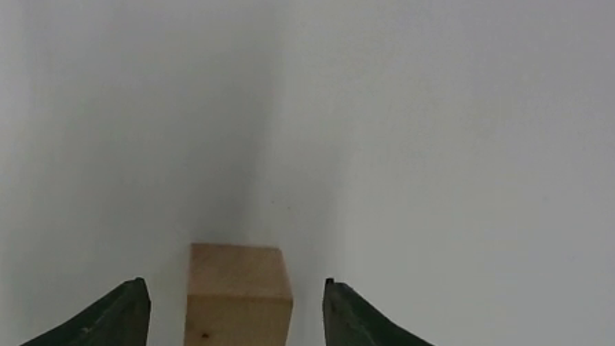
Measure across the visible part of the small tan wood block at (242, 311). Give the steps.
True span ≈ 2.9 cm
Endpoints: (187, 308), (290, 314)
Apparent span = √((290 − 187)² + (314 − 308)²) = 103 px
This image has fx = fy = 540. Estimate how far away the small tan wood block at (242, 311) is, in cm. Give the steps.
Distance from the camera = focal length × true span / apparent span = 540 × 2.9 / 103 = 15.2 cm
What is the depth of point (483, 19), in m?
0.150
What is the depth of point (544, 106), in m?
0.163
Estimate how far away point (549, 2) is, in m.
0.149
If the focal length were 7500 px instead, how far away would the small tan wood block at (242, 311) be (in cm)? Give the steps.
Distance from the camera = focal length × true span / apparent span = 7500 × 2.9 / 103 = 211.2 cm
